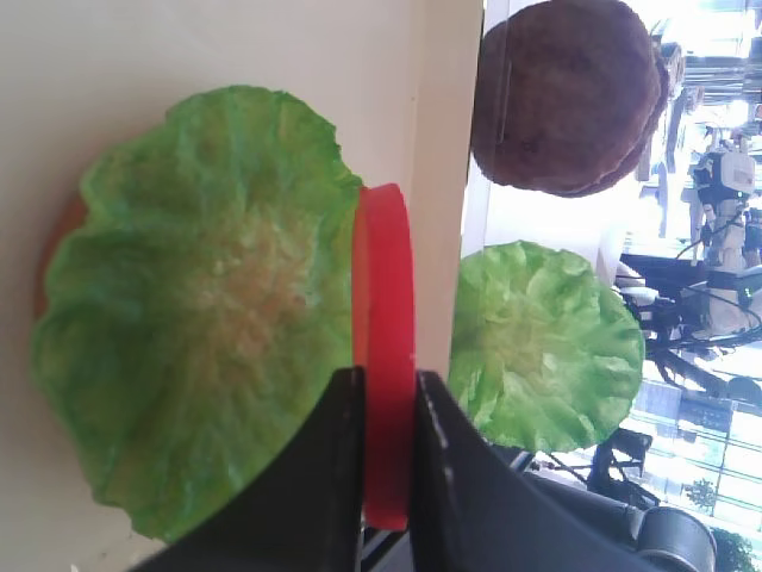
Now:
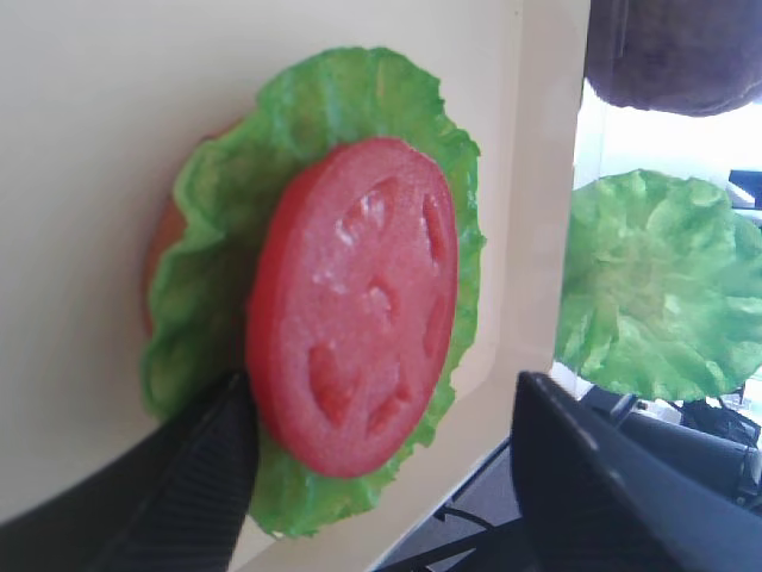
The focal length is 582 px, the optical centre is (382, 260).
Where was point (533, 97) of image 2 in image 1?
[430, 170]
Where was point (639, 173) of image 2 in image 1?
[520, 244]
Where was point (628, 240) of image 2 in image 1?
[511, 302]
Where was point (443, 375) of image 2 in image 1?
hidden
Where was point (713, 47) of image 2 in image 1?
[575, 140]
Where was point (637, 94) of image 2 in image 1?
[516, 175]
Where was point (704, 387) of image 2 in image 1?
[577, 440]
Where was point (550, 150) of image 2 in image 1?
[443, 217]
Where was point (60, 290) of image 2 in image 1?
out of view
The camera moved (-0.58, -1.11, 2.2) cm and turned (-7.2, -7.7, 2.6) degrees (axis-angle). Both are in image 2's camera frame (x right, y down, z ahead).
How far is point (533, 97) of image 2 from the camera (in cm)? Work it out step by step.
Same point in image 1: (430, 170)
Lens distortion: small
Without the rotation = (430, 170) rotated by (7.2, 7.7, -2.6) degrees = (507, 86)
Shift in x = 507 − 533 = -26 px
Pixels from centre = 507 − 382 = 125 px
Depth = (focal length × move right − pixels from centre × move ahead) ÷ shift = (582 × (-0.58) − 125 × 2.2) ÷ (-26) = (-337.56 − 275) ÷ (-26) = -612.56 ÷ (-26) = 23.6 cm
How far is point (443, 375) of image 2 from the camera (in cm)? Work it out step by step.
Same point in image 1: hidden, so can't triangulate
Depth ≈ 17.9 cm
